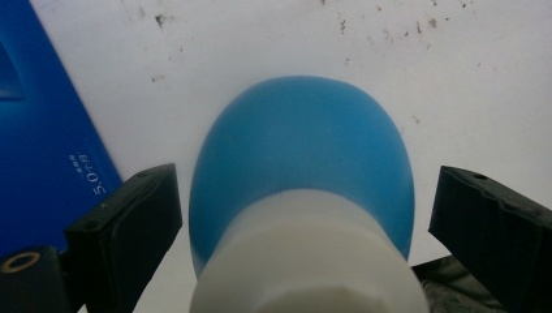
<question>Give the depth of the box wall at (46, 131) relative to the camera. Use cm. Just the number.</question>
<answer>18.0</answer>
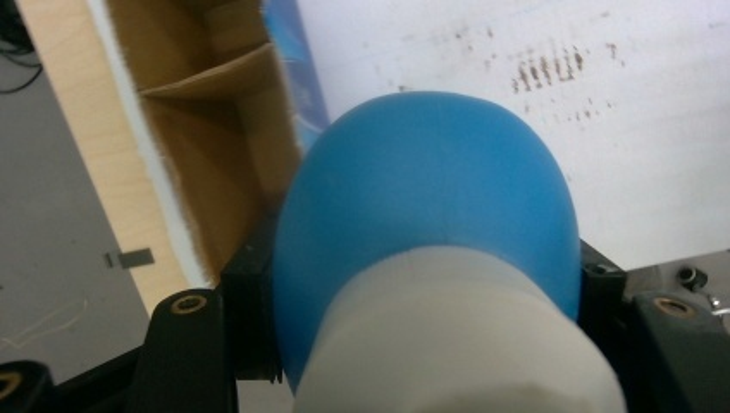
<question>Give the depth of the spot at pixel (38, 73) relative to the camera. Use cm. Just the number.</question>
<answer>109.7</answer>
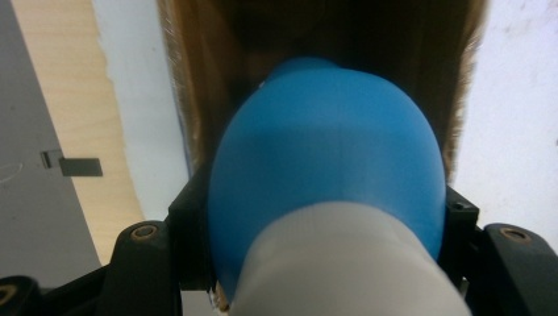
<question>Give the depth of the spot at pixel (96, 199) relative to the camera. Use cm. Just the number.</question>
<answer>32.5</answer>
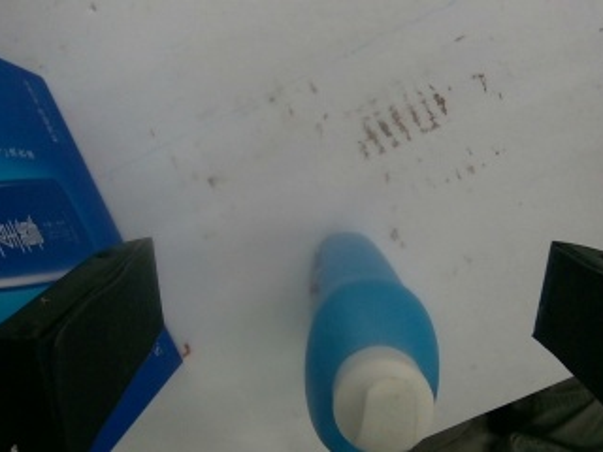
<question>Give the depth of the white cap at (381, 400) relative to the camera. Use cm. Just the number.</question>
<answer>12.5</answer>
